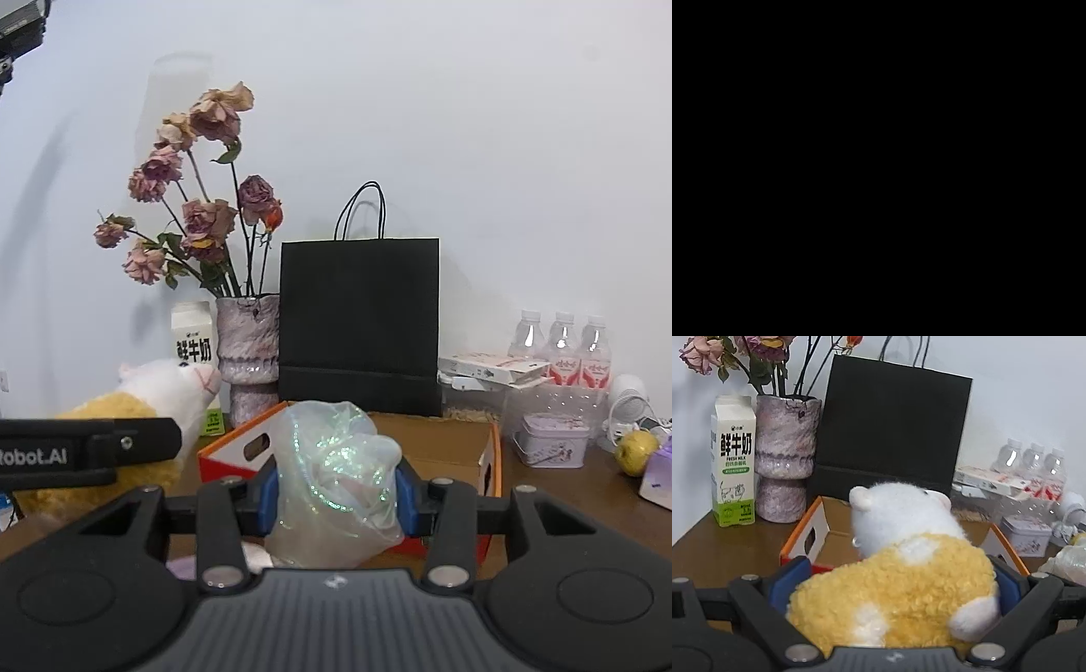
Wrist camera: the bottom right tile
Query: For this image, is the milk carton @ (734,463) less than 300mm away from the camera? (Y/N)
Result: N
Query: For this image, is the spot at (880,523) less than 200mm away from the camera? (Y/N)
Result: Y
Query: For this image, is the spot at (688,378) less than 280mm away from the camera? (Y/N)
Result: N
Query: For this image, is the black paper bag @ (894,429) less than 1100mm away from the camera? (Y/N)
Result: Y
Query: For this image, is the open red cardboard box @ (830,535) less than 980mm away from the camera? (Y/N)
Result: Y
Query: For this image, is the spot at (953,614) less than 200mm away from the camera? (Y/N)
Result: Y
